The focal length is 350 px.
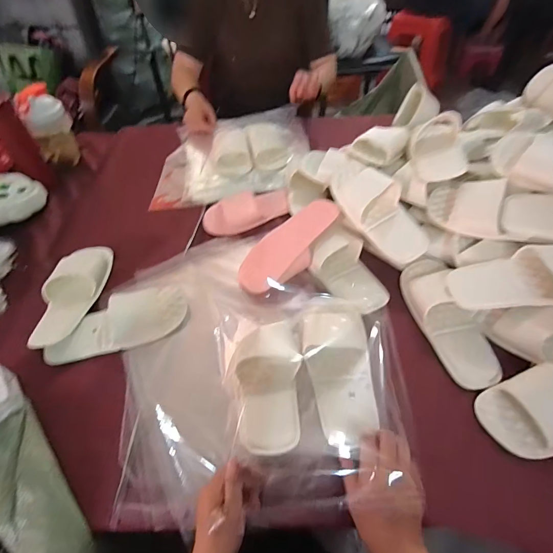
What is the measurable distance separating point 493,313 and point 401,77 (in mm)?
971

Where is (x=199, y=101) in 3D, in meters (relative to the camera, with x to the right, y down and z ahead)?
(-0.212, -0.481, 0.971)

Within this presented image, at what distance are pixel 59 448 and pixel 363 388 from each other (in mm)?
428

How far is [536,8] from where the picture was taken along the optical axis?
1.937 metres

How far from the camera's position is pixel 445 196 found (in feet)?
2.089

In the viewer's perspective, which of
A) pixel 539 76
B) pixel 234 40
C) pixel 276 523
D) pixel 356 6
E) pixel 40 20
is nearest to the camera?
pixel 276 523

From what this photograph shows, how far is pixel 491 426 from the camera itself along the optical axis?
0.478 meters

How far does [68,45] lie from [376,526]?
186.1 centimetres

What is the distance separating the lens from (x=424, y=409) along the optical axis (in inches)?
19.65

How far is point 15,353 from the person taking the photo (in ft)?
1.890

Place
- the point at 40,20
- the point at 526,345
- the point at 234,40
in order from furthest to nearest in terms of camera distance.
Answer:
the point at 40,20
the point at 234,40
the point at 526,345

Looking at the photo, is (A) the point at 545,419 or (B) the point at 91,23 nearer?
(A) the point at 545,419

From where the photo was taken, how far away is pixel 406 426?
18.63 inches

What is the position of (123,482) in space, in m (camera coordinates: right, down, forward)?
(-0.196, 0.263, 0.451)

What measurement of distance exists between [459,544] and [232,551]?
0.781m

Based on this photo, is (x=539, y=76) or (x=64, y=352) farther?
(x=539, y=76)

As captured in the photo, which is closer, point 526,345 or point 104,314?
point 526,345

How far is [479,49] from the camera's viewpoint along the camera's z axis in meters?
2.113

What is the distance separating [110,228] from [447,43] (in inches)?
80.97

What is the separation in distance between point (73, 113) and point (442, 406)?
162.9cm

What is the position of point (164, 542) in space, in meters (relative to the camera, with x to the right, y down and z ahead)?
(-0.152, 0.361, 0.479)

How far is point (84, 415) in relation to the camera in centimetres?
50.6

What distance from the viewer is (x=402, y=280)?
2.038ft
